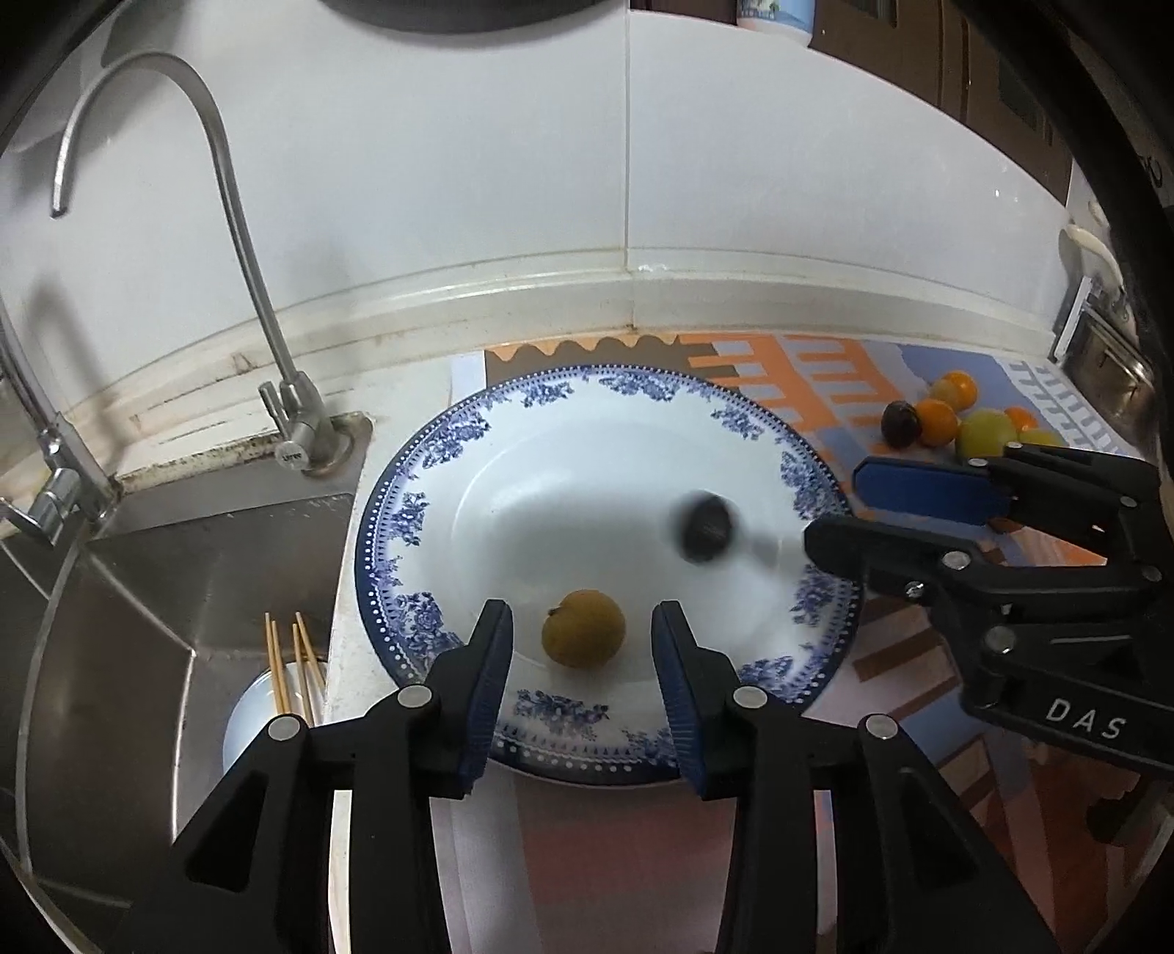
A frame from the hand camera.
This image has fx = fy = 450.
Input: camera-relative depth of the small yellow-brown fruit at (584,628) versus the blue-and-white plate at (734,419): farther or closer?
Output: closer
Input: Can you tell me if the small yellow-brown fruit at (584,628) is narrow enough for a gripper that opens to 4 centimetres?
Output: yes
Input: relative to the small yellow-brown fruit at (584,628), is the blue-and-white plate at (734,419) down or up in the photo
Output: up
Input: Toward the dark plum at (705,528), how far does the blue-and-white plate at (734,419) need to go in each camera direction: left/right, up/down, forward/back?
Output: left by 2.9 centimetres; down by 5.6 centimetres; back by 4.0 centimetres
